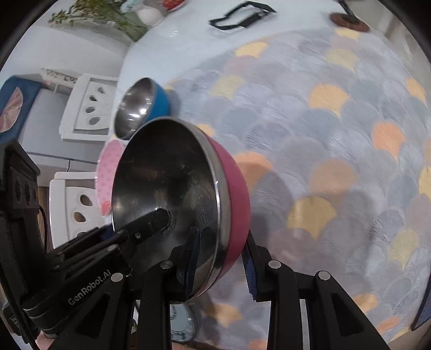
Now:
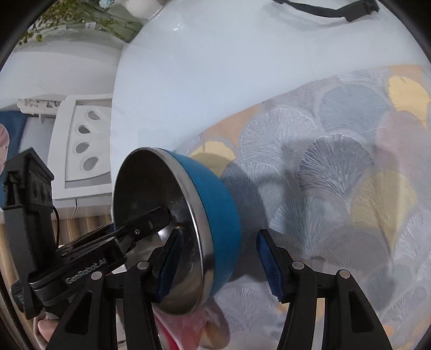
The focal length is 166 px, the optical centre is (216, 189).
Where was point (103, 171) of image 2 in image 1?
[102, 127]
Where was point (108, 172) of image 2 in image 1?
[106, 128]
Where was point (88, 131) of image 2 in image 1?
[95, 100]
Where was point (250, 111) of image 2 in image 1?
[181, 74]
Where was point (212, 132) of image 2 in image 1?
[166, 84]
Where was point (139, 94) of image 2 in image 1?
[137, 74]
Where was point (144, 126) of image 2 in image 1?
hidden
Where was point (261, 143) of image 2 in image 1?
[181, 84]
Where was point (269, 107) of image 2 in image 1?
[188, 71]
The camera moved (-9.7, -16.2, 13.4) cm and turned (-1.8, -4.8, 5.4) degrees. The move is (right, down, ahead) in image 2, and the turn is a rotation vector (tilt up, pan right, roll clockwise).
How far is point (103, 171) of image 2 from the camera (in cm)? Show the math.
Match in image 1: (102, 127)
Lens distortion: too large to triangulate
Estimated depth ≈ 38.9 cm
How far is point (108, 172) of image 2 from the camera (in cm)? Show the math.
Match in image 1: (106, 128)
Lens distortion: too large to triangulate
Estimated depth ≈ 39.9 cm
